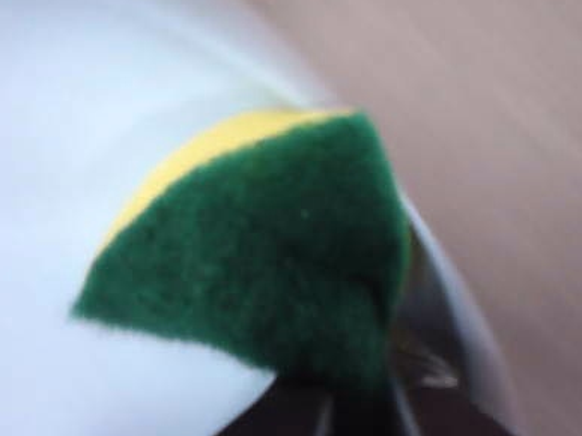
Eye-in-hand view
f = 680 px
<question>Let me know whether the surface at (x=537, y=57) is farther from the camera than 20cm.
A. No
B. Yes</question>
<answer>B</answer>
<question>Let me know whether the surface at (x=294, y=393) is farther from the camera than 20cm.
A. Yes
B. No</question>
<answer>B</answer>
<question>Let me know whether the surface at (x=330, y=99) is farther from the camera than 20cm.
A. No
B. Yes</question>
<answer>B</answer>
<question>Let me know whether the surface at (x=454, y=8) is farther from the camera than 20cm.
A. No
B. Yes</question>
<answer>B</answer>
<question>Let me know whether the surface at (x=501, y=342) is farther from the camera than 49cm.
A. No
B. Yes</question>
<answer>A</answer>
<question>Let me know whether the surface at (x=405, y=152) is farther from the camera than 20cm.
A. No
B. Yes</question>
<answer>B</answer>
